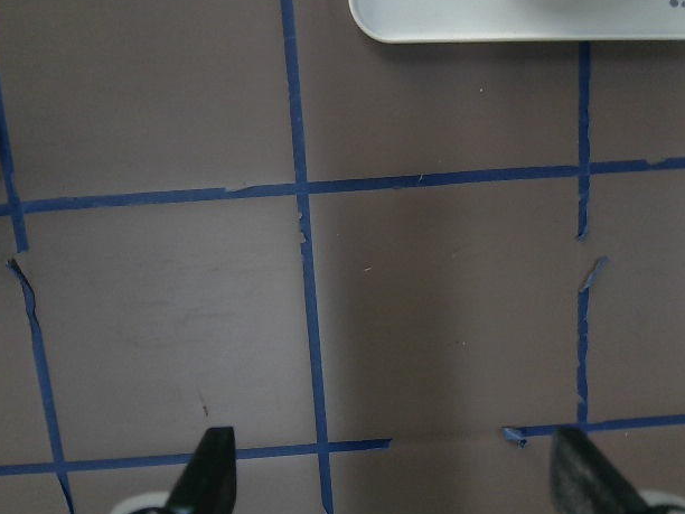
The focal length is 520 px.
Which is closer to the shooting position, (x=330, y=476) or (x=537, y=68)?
(x=537, y=68)

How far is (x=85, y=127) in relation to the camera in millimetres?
432

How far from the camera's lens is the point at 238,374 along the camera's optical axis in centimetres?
47.0

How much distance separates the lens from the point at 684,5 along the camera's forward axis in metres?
0.422

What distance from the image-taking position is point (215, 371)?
1.538 feet

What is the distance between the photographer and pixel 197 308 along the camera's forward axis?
45.9 cm

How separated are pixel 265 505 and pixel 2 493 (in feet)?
0.802

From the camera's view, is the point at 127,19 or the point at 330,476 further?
the point at 330,476

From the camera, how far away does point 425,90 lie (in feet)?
1.416

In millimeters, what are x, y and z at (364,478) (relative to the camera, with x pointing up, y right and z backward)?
(-208, 21, -489)

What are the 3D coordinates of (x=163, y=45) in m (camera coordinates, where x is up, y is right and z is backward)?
(0.172, -0.145, -0.422)

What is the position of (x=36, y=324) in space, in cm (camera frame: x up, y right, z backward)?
(-5.9, -26.9, -45.9)

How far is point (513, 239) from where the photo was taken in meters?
0.449

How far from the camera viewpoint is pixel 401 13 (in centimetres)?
41.9

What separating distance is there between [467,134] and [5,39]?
15.18 inches

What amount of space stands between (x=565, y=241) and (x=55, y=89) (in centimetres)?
44.7

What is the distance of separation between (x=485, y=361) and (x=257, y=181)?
25.7 centimetres

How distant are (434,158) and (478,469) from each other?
0.961 feet

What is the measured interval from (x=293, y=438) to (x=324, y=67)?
329mm

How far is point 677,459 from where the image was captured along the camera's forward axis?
49.0cm

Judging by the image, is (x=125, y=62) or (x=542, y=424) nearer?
(x=125, y=62)
